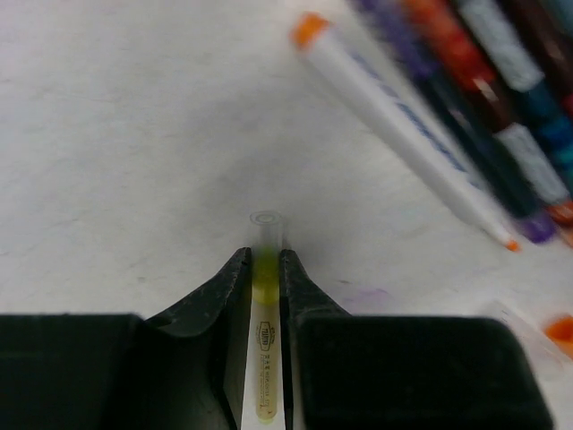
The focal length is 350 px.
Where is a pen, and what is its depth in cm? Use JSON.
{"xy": [372, 100], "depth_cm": 11.2}
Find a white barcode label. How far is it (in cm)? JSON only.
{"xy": [496, 35], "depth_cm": 10.1}
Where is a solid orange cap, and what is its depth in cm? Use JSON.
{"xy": [311, 24], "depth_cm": 11.0}
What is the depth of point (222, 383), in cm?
7.2
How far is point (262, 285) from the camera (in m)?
0.148
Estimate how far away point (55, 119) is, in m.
0.140
